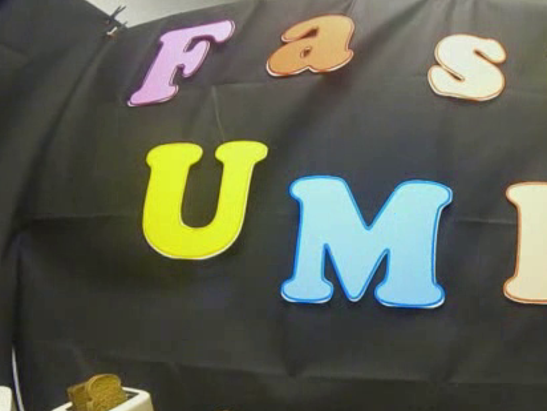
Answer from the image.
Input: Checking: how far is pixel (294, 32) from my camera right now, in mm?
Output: 1128mm
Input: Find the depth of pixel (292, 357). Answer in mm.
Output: 865mm
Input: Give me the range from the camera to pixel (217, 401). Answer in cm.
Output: 90.0cm
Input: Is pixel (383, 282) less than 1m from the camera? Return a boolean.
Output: True
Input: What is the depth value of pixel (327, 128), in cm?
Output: 99.6cm
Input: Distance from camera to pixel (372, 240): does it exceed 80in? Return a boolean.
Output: False
